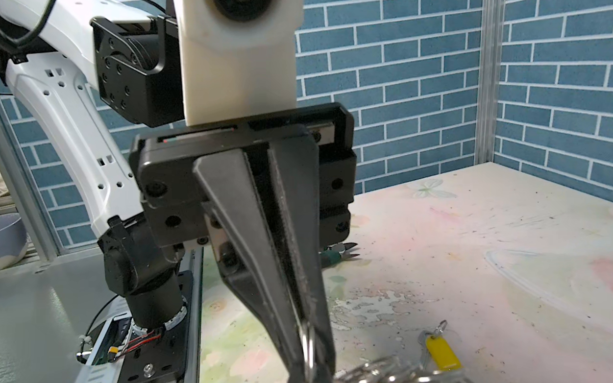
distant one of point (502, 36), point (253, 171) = point (502, 36)
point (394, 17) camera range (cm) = 71.3
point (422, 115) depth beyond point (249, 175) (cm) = 68.7
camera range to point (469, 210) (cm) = 62.1
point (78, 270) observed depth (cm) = 60.2
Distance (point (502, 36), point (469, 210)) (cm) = 41.9
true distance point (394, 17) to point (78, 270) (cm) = 78.2
